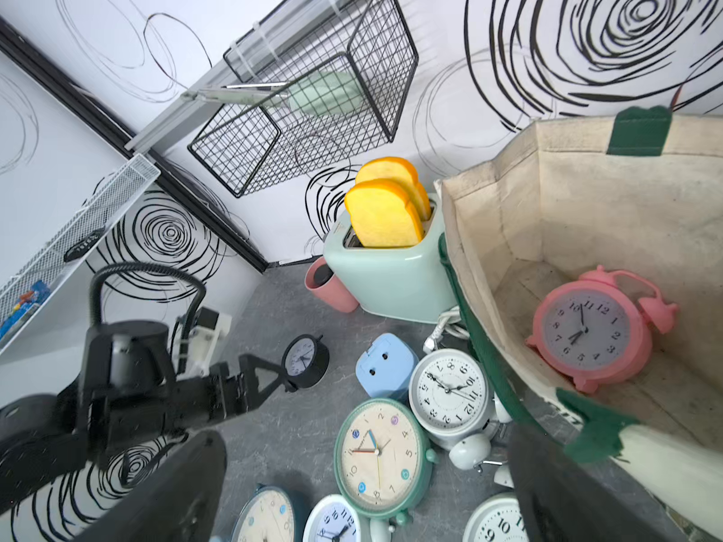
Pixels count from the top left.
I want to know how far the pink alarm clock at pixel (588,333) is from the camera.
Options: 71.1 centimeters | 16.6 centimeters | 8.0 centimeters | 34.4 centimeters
34.4 centimeters
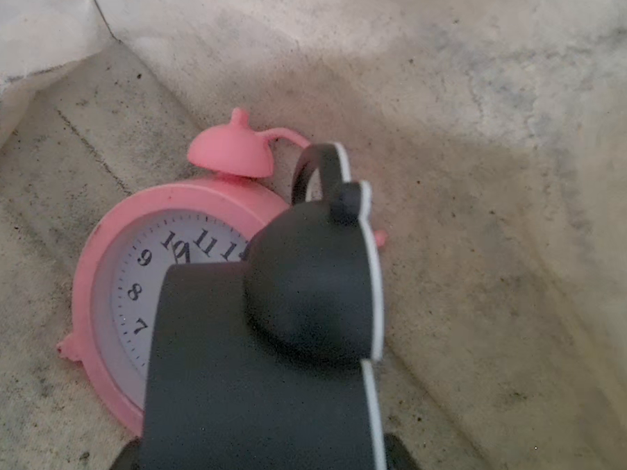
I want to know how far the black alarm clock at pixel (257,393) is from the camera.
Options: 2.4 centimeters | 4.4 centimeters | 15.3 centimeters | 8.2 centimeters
8.2 centimeters
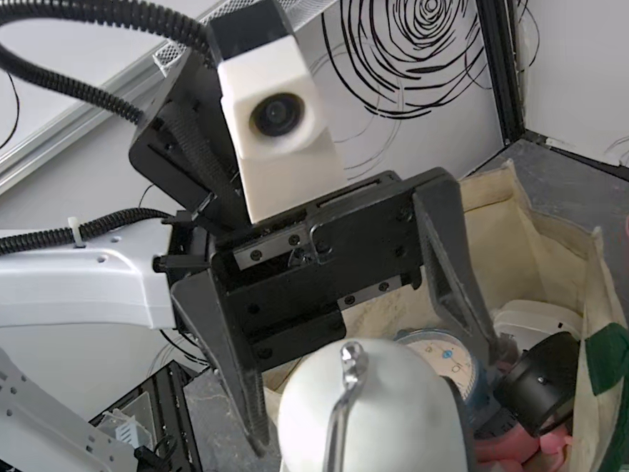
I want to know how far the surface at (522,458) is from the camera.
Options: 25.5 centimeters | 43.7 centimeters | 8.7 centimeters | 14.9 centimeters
43.7 centimeters
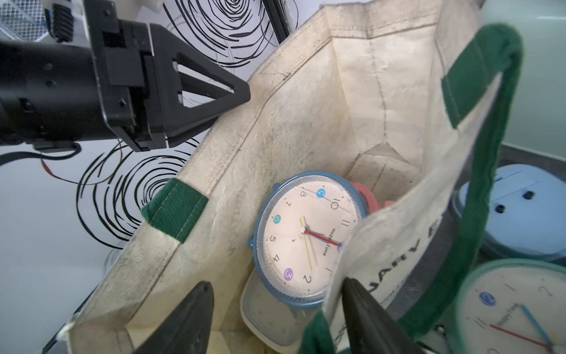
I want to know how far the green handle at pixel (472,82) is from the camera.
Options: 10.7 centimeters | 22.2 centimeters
10.7 centimeters
